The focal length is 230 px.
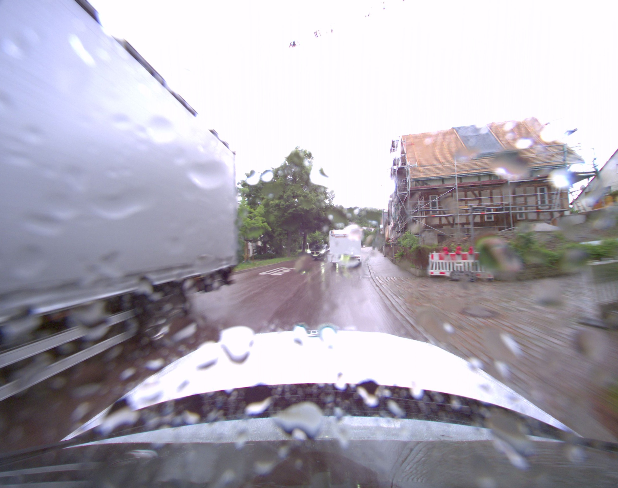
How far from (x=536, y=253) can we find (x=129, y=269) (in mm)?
12418

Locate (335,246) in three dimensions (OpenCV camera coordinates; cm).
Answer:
(153, 28, 1603)

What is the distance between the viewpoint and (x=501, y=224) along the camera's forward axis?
16.4 m

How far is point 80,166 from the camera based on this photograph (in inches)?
88.7

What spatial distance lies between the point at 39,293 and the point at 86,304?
0.39 metres

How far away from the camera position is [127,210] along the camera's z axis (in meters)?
2.80

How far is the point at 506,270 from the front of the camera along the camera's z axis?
827 cm

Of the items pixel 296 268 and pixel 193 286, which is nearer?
pixel 193 286

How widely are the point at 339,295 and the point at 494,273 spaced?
29.7ft

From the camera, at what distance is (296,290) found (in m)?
8.05

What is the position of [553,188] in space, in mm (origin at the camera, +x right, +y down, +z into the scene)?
(16320, -3653, 15715)

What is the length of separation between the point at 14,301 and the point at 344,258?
576 inches

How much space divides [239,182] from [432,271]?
8202 millimetres

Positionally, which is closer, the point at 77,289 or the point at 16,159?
the point at 16,159

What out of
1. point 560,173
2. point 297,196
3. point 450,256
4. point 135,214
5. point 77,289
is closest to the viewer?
point 77,289

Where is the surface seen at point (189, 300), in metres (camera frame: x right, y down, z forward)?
(-2.30, 1.06, 4.29)

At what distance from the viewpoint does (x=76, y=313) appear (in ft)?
7.11

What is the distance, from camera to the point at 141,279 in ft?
9.50

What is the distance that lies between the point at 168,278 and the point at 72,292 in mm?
1316

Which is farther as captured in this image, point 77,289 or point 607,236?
point 607,236

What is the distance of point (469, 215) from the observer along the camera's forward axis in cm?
1680

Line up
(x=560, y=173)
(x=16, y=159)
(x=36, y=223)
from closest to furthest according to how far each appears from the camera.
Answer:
(x=16, y=159), (x=36, y=223), (x=560, y=173)

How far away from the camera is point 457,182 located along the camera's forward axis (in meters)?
16.0
